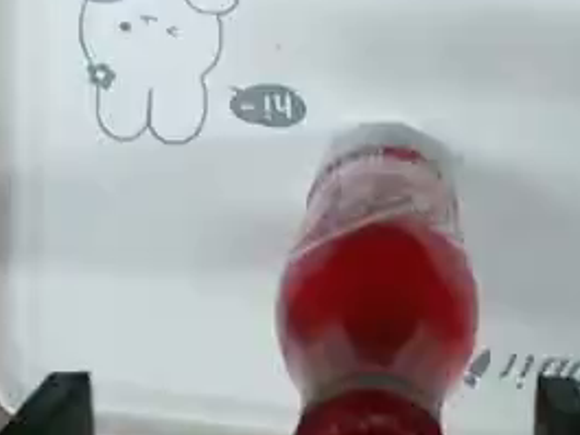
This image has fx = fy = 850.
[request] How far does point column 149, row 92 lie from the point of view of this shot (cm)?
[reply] roughly 31.9 cm
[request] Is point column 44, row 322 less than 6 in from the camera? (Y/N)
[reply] N
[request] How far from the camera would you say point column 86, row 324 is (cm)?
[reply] roughly 35.2 cm
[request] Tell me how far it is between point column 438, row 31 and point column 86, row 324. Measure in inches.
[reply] roughly 7.1 in
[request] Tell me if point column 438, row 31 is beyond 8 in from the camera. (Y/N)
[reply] Y
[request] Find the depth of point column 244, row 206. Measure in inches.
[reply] roughly 12.9 in
